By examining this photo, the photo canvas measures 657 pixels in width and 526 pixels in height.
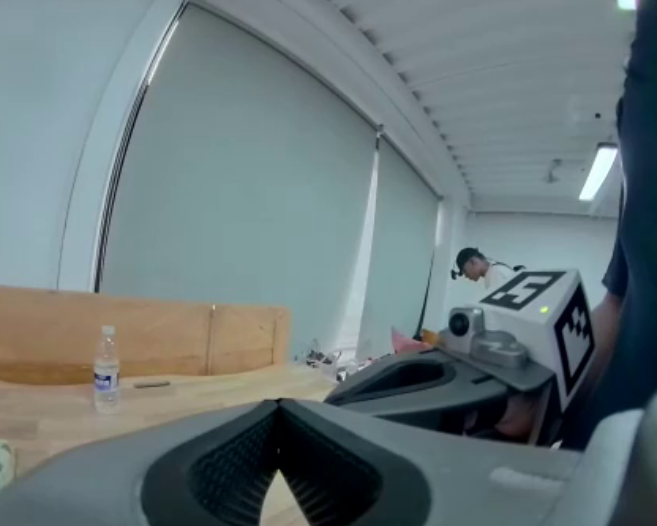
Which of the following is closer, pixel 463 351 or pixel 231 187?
pixel 463 351

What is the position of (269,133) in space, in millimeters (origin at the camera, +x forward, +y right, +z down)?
(1267, -317, -755)

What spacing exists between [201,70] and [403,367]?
146.0 cm

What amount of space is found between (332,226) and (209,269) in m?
0.956

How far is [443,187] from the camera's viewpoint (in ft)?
11.134

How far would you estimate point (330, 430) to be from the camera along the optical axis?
73 mm

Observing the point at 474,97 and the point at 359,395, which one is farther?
the point at 474,97

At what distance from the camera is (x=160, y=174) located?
83.6cm

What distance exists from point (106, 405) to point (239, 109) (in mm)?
1400

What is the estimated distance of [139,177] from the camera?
30.26 inches

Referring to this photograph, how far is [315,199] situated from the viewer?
158.1cm

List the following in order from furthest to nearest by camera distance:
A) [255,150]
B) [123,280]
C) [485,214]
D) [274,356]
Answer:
[485,214], [255,150], [274,356], [123,280]

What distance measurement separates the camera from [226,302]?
3.684ft

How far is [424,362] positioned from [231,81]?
1493mm

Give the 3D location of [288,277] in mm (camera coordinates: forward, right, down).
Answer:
(1443, -245, 86)

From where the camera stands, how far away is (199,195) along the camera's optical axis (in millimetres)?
985

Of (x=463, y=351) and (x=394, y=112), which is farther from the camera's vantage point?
(x=394, y=112)

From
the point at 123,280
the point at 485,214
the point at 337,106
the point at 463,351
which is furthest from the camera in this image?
the point at 485,214

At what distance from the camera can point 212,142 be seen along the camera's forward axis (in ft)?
3.324

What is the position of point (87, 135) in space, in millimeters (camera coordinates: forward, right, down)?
(490, -751, -449)

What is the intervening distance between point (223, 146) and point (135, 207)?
0.532 metres

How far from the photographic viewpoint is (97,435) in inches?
11.35

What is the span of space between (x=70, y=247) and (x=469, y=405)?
0.940 m
